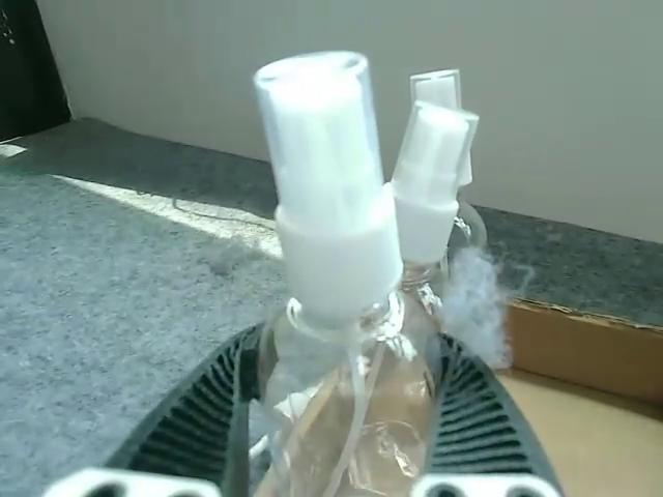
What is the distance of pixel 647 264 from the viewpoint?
317 millimetres

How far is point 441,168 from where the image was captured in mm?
127

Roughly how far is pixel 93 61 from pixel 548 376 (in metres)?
0.596

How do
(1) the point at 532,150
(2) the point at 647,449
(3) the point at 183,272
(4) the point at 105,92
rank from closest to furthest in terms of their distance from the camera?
(2) the point at 647,449 → (3) the point at 183,272 → (1) the point at 532,150 → (4) the point at 105,92

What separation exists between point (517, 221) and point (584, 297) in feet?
0.327

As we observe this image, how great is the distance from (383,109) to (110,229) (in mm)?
246

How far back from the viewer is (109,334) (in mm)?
269

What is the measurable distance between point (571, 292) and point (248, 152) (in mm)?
350

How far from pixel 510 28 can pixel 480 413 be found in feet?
1.017

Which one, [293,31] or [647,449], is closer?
[647,449]

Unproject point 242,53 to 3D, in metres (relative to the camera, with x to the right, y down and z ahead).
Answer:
(-0.096, -0.188, 0.448)

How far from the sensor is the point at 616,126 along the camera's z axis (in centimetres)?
32.0

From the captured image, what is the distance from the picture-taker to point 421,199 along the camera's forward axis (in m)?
0.130

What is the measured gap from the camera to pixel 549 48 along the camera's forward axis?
1.044 ft

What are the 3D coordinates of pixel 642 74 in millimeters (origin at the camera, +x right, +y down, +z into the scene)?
(192, -112, 299)

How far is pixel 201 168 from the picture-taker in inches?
18.92

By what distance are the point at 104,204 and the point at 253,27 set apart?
0.209 meters

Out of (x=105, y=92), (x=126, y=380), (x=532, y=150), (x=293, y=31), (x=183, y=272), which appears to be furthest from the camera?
(x=105, y=92)

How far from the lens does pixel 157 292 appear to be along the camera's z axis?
302mm

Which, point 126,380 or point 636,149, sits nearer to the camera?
point 126,380

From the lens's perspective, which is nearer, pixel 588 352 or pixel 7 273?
pixel 588 352

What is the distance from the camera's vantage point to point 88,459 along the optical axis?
0.201m

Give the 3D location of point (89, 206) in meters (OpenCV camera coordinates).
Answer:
(-0.222, -0.037, 0.410)
